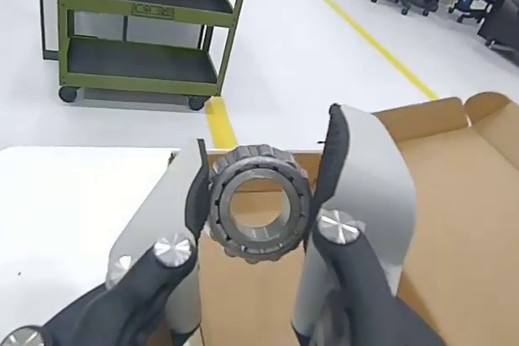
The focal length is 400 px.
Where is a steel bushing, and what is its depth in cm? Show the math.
Location: (249, 161)
Endpoints: (256, 261), (263, 145)
Apparent size = √((263 − 256)² + (261 − 145)²) = 116 px
Actual size ≈ 3.5 cm
Depth = focal length × actual size / apparent size = 400 × 3.5 / 116 = 12.1 cm
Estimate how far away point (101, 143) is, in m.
1.430
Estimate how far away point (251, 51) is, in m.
2.219
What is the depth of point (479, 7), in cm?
378.1
